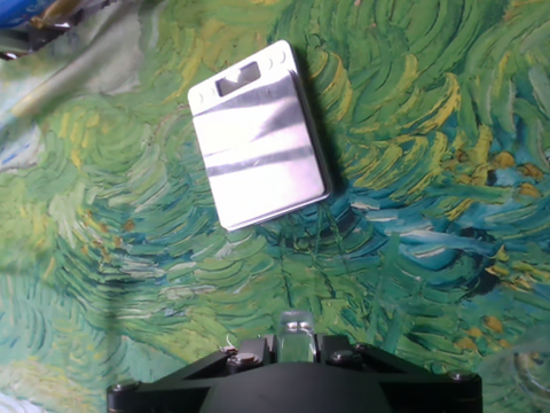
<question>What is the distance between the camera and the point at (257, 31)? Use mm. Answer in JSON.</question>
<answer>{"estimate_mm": 418}</answer>
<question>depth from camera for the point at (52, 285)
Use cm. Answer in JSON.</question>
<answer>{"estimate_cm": 56.4}</answer>
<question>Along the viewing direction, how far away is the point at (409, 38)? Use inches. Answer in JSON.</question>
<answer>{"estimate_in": 13.9}</answer>
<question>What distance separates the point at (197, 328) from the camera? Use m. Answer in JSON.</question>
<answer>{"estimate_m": 0.465}</answer>
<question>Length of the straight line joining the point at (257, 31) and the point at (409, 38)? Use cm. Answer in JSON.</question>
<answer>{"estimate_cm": 12.8}</answer>
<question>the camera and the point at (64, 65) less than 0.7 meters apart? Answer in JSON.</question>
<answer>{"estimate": true}</answer>
